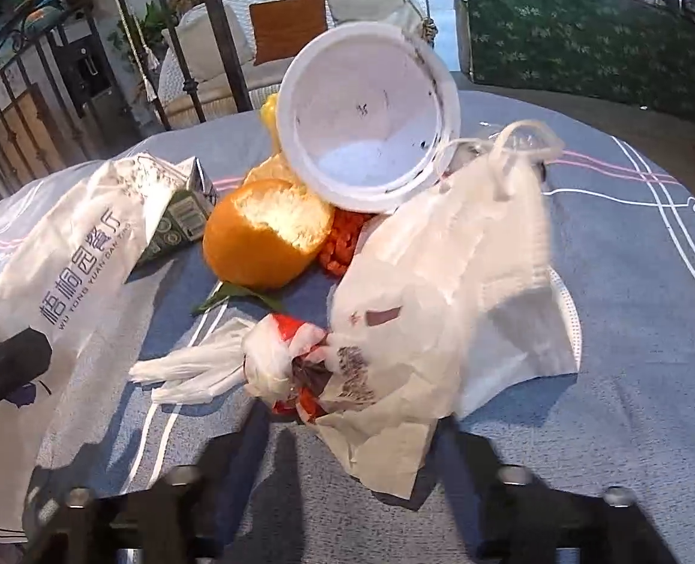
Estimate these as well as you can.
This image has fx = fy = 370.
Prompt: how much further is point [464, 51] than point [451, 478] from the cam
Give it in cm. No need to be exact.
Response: Looks like 175 cm.

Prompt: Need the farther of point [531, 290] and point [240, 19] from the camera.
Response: Point [240, 19], it's more distant.

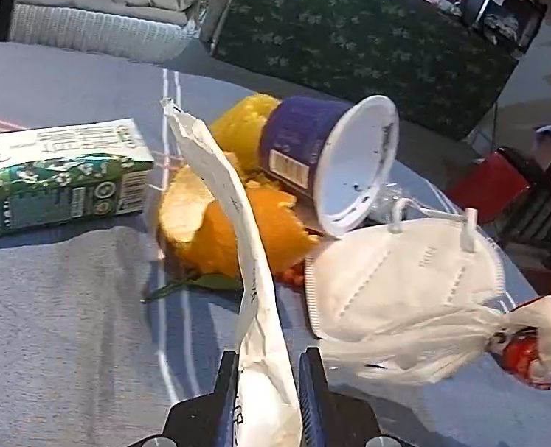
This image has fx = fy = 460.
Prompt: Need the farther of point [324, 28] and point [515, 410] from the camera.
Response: Point [324, 28], it's more distant.

